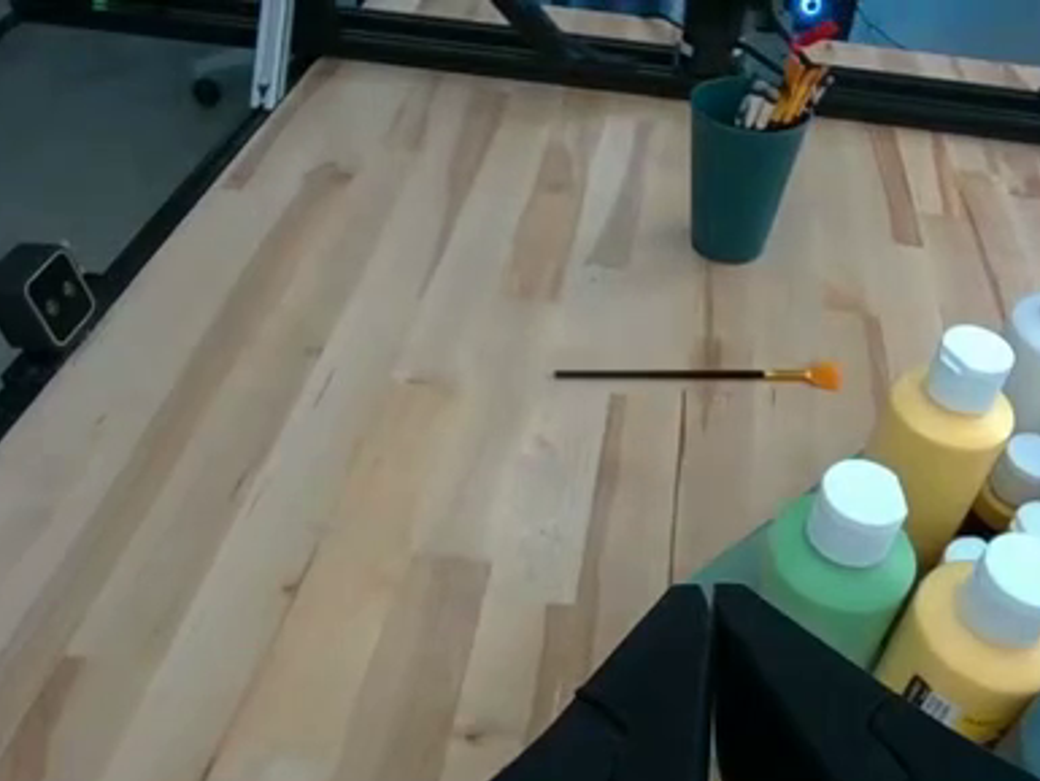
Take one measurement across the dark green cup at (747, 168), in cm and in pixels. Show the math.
Physical size ~ 6.6 cm
Edge pixels: (692, 168), (792, 168)
Size in the image = 792 - 692 = 100 px
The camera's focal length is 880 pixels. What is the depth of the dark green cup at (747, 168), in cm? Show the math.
Distance = focal length * physical size / size in the image = 880 * 6.6 / 100 = 58.1 cm
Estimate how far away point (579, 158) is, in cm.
71.6
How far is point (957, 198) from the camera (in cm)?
72.6
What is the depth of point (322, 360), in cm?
52.6
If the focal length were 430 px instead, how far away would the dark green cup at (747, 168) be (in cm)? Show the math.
Distance = focal length * physical size / size in the image = 430 * 6.6 / 100 = 28.4 cm
